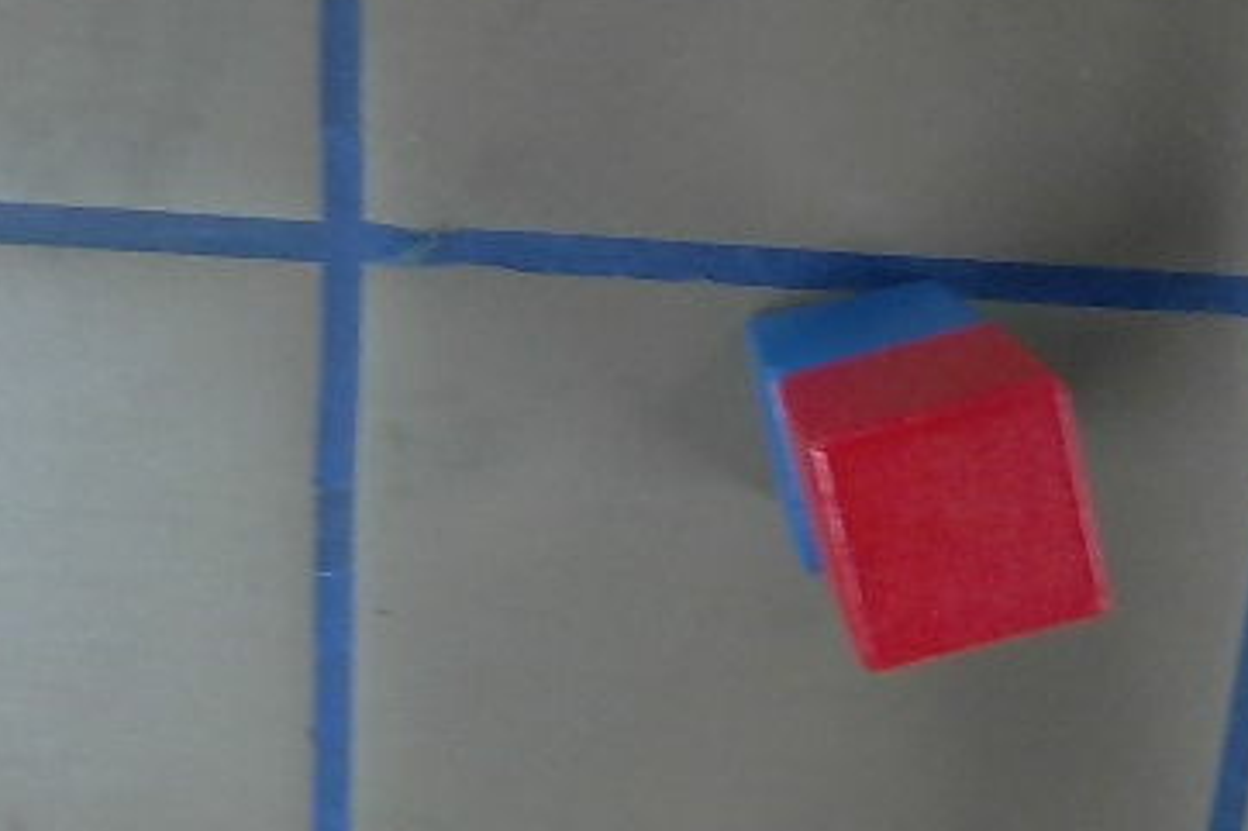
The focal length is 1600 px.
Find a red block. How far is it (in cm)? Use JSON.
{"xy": [942, 474], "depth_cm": 30.5}
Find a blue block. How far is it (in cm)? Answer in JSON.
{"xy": [791, 339], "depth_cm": 36.4}
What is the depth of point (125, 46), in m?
0.372
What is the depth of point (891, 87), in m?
0.376
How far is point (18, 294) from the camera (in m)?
0.388
